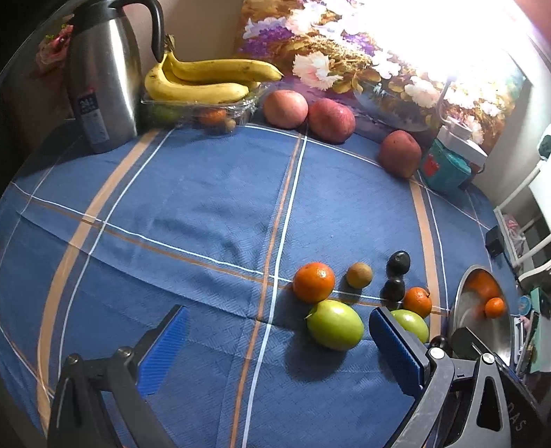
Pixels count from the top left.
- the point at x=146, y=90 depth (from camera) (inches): 9.6
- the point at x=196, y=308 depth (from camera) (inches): 6.5
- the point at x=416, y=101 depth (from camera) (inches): 11.4
